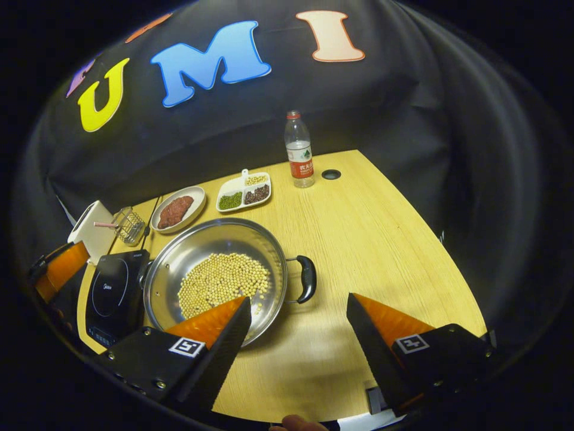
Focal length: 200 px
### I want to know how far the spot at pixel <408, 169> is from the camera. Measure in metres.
about 0.580 metres

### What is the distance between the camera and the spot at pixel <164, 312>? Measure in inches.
about 9.7 inches

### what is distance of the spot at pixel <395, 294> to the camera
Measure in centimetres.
about 23.4 centimetres

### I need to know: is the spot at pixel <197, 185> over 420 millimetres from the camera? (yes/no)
yes

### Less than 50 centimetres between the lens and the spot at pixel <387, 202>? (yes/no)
yes

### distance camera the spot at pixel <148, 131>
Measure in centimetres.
about 45.0 centimetres

